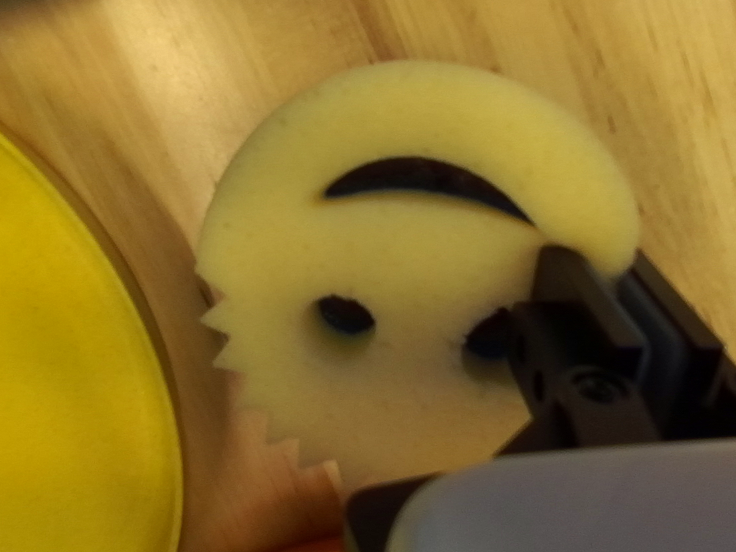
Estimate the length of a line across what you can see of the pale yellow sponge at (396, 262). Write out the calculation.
Physical size ≈ 9.7 cm
Endpoints: (281, 436), (516, 83)
Apparent size = sqrt((516 - 281)^2 + (436 - 83)^2) = 424 px
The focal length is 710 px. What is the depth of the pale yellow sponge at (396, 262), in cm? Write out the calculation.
Depth = focal length * physical size / apparent size = 710 * 9.7 / 424 = 16.2 cm
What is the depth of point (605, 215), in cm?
13.8
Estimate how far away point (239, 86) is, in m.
0.192
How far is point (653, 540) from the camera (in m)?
0.068
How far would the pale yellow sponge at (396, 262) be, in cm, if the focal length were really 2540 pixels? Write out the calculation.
Depth = focal length * physical size / apparent size = 2540 * 9.7 / 424 = 58.1 cm
